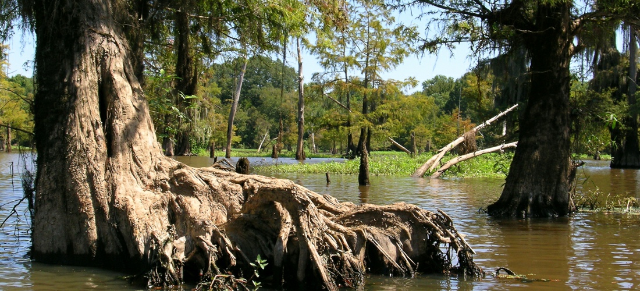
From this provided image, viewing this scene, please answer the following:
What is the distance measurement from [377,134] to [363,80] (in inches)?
150

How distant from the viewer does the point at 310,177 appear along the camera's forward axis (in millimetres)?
25000

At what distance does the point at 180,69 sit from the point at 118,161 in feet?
14.8

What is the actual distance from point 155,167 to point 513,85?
25323 mm

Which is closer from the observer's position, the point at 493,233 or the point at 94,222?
the point at 94,222

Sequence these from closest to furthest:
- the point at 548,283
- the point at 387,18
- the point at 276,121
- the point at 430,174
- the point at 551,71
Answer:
the point at 548,283, the point at 551,71, the point at 430,174, the point at 387,18, the point at 276,121

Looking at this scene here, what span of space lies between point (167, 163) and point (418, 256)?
3.64 metres

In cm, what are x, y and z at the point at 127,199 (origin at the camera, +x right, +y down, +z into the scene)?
(-241, 68, 712)

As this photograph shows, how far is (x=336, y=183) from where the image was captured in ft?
70.7

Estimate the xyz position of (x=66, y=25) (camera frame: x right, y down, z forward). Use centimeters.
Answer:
(-344, -162, 769)

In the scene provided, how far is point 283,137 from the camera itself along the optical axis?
69.5 meters

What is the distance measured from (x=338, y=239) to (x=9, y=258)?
15.2 feet

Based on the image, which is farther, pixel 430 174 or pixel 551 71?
pixel 430 174

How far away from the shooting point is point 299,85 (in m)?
45.0

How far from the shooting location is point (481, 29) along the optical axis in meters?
12.9

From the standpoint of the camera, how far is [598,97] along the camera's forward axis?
1650 cm

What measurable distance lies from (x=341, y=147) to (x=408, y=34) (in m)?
53.5

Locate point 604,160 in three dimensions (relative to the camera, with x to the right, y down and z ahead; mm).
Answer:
(24452, 1326, 48812)

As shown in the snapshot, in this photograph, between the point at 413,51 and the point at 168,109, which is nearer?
the point at 168,109

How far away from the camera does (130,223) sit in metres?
6.93

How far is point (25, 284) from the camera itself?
6.43m

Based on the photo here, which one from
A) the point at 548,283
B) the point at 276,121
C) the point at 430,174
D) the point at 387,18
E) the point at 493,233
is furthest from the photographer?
the point at 276,121

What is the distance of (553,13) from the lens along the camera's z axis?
12000 millimetres
